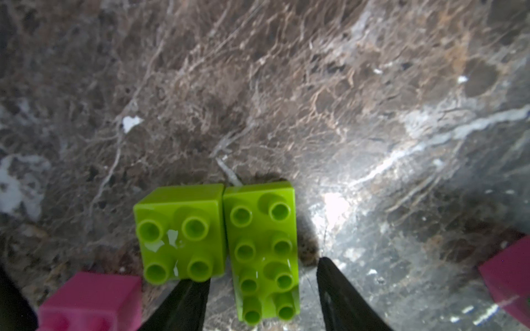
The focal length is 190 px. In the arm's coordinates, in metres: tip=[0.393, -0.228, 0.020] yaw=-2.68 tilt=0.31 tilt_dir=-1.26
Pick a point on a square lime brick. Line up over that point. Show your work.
Square lime brick: at (180, 238)
Going straight down, the gripper lands at: (260, 265)
Error right in the image ≈ -0.031 m
Error up in the image ≈ 0.027 m
Image right, in the arm's axes = (cos(yaw), sin(yaw)) = (cos(-2.68), sin(-2.68)) = (-0.895, -0.445)
Image up, in the arm's axes = (-sin(yaw), cos(yaw)) = (0.445, -0.895)
Move = error right × image right + error up × image up = -0.031 × (-0.895, -0.445) + 0.027 × (0.445, -0.895) = (0.040, -0.010) m
Target = tip + move = (0.393, -0.228) + (0.040, -0.010) = (0.433, -0.238) m
Distance to move = √(0.040² + (-0.010)²) = 0.041 m
Lined up before the move (within 0.02 m)? 0.041 ≥ 0.02, so no
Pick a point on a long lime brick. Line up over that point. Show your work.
Long lime brick: at (264, 251)
Going straight down, the gripper lands at: (260, 265)
Error right in the image ≈ 0.001 m
Error up in the image ≈ 0.014 m
Image right, in the arm's axes = (cos(yaw), sin(yaw)) = (cos(-2.68), sin(-2.68)) = (-0.895, -0.445)
Image up, in the arm's axes = (-sin(yaw), cos(yaw)) = (0.445, -0.895)
Move = error right × image right + error up × image up = 0.001 × (-0.895, -0.445) + 0.014 × (0.445, -0.895) = (0.005, -0.013) m
Target = tip + move = (0.393, -0.228) + (0.005, -0.013) = (0.398, -0.241) m
Distance to move = √(0.005² + (-0.013)²) = 0.014 m
Lined up before the move (within 0.02 m)? 0.014 < 0.02, so yes
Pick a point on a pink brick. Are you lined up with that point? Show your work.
Pink brick: at (91, 301)
Going straight down, the gripper lands at: (260, 265)
Error right in the image ≈ -0.075 m
Error up in the image ≈ -0.004 m
Image right, in the arm's axes = (cos(yaw), sin(yaw)) = (cos(-2.68), sin(-2.68)) = (-0.895, -0.445)
Image up, in the arm's axes = (-sin(yaw), cos(yaw)) = (0.445, -0.895)
Move = error right × image right + error up × image up = -0.075 × (-0.895, -0.445) + (-0.004) × (0.445, -0.895) = (0.065, 0.037) m
Target = tip + move = (0.393, -0.228) + (0.065, 0.037) = (0.458, -0.191) m
Distance to move = √(0.065² + 0.037²) = 0.075 m
Lined up (within 0.02 m)? 0.075 ≥ 0.02, so no
